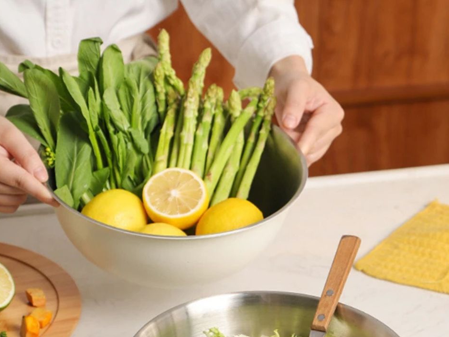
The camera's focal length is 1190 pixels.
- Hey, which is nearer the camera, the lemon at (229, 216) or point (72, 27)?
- the lemon at (229, 216)
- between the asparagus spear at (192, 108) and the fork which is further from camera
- the asparagus spear
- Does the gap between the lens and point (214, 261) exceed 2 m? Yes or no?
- no
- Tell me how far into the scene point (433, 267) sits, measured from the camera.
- roughly 1.32 m
